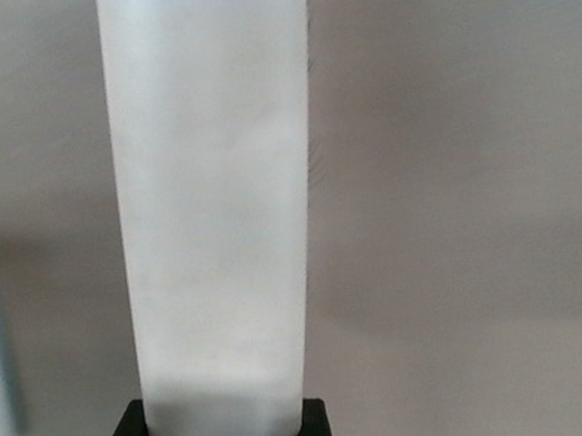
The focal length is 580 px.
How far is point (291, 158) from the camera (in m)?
0.113
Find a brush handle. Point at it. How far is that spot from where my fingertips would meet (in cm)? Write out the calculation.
Where the fingertips would meet: at (226, 427), depth ≈ 16.4 cm
Brush handle: at (203, 8), depth ≈ 9.7 cm
Forward = object depth - fingertip depth = 9.7 - 16.4 = -6.7 cm
Right of the fingertips ≈ 0.1 cm
Down from the fingertips ≈ -9.5 cm
Distance = sqrt(forward^2 + right^2 + down^2) = sqrt((-6.7)^2 + 0.1^2 + (-9.5)^2) = 11.6 cm
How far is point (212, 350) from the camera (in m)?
0.121
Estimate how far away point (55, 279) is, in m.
0.267
